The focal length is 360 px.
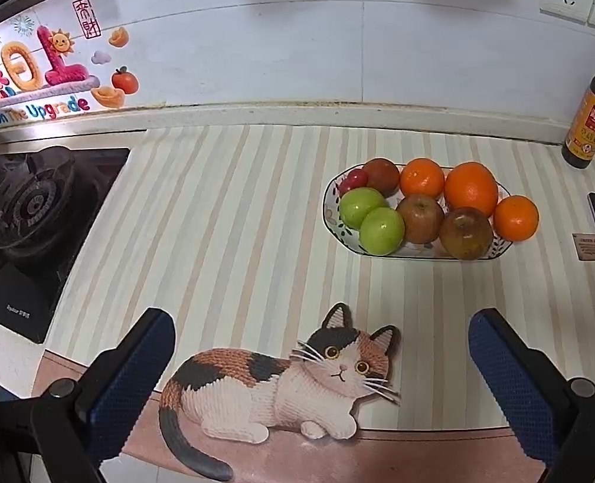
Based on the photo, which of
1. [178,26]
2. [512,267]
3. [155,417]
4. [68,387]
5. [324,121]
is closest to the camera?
[68,387]

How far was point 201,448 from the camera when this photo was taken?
0.353 meters

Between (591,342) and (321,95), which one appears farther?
(321,95)

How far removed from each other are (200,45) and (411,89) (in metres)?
0.350

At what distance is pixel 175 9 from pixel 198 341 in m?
0.480

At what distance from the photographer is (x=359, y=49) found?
0.479 meters

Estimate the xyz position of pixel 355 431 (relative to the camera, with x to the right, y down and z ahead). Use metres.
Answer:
(0.058, 0.207, 0.350)

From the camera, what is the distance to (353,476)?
32.2 centimetres

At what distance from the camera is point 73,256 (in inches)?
20.19

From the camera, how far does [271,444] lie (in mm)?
351

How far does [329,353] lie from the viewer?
40.2 cm

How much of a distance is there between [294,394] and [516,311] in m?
0.290

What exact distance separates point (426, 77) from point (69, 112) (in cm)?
74.3

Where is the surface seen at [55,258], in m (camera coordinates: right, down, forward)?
(-0.408, 0.038, 0.513)

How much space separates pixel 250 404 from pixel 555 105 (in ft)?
2.155

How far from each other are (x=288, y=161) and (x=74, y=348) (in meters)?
0.438

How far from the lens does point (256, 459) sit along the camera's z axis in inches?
13.51

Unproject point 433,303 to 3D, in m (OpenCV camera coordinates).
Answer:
(0.165, 0.079, 0.418)

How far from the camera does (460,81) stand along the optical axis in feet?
1.615

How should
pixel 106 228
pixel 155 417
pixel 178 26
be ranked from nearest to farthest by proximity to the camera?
pixel 155 417 → pixel 178 26 → pixel 106 228

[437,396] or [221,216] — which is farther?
[221,216]

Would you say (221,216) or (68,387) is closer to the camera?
(68,387)

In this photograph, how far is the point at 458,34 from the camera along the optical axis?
423mm
